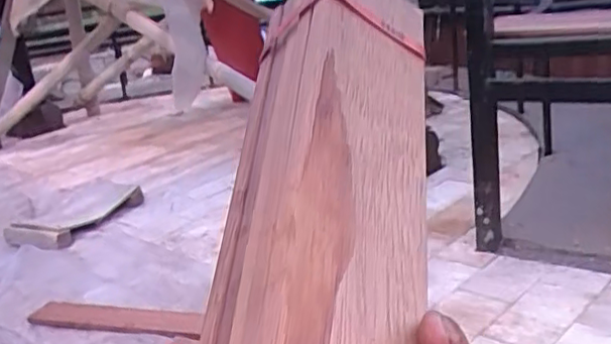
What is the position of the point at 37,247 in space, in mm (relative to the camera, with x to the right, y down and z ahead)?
(-615, 174, 1494)

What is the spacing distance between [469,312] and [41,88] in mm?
2191

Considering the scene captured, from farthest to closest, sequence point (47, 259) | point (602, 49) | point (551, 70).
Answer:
point (47, 259) → point (551, 70) → point (602, 49)

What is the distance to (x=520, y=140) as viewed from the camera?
6.044ft

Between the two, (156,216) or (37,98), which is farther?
(37,98)

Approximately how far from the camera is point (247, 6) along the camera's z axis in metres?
2.526

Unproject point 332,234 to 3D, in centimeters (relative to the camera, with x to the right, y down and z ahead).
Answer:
(0.9, 2.2, 23.1)

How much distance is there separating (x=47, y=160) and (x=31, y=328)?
1331 millimetres

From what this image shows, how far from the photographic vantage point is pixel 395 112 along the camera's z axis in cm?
29.7

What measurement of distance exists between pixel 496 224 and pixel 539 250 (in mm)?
95

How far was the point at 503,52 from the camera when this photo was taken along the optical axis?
113.9 cm

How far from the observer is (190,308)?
46.44 inches

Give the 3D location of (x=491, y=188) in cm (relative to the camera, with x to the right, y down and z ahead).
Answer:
(34.7, 3.0, 121.6)

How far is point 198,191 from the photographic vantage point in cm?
178.7

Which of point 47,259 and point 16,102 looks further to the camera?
point 16,102

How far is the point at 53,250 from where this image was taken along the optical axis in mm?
1470

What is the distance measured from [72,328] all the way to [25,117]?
1822 millimetres

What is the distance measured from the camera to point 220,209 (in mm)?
1578

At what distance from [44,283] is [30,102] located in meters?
1.618

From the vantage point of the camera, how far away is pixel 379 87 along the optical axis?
0.303 metres

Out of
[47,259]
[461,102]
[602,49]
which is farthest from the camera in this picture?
[461,102]

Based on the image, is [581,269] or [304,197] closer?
[304,197]

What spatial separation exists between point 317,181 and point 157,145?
2264mm
